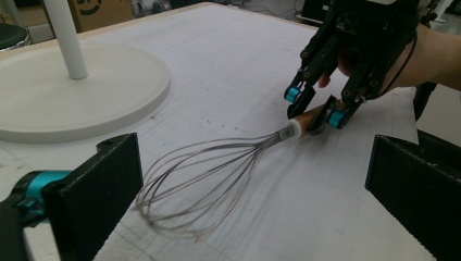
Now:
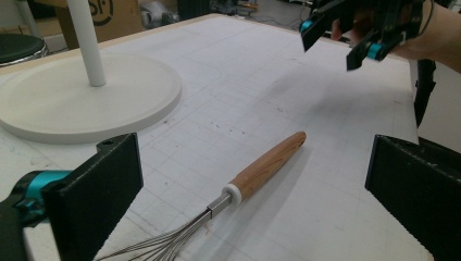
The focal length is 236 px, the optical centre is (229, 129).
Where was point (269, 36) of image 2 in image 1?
[263, 26]
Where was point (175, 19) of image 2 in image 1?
[167, 8]
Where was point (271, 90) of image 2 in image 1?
[265, 83]
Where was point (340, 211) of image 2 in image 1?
[340, 213]
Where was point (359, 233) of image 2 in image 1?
[359, 236]
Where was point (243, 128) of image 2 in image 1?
[235, 124]
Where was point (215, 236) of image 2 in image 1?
[205, 244]
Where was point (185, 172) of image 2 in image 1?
[173, 172]
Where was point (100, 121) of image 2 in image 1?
[80, 117]
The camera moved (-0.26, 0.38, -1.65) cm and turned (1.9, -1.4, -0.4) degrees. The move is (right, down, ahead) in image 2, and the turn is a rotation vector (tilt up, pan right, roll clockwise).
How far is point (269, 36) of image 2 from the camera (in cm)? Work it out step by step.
Same point in image 1: (263, 26)
Lens distortion: small
Without the rotation = (263, 26) rotated by (-1.9, 1.4, 0.4) degrees = (269, 35)
Shift in y = 35 − 36 = -1 px, too small to triangulate
Depth ≈ 57.8 cm
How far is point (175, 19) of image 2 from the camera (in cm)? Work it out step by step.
Same point in image 1: (167, 8)
Lens distortion: small
Without the rotation = (167, 8) rotated by (-1.9, 1.4, 0.4) degrees = (175, 18)
Shift in y = 18 − 19 = -1 px, too small to triangulate
Depth ≈ 238.0 cm
